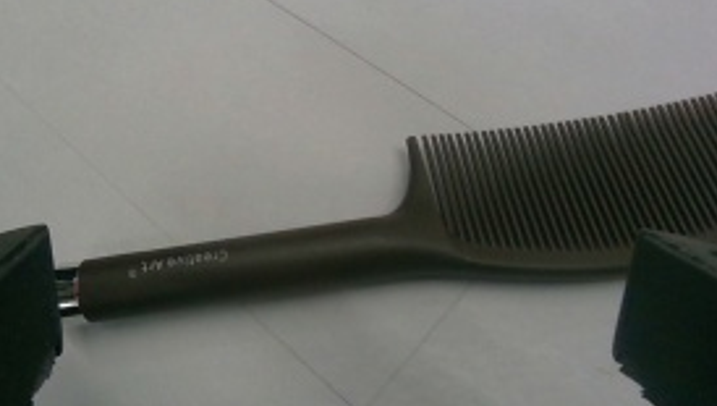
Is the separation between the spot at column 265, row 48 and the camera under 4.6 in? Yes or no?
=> No
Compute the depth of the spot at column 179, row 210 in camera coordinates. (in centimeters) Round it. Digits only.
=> 18
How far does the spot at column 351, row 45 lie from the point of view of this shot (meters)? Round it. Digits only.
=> 0.21
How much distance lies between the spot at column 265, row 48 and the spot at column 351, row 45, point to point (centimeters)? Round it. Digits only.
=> 3
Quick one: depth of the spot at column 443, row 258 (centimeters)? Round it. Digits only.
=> 17
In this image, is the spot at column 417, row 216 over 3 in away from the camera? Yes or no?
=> Yes
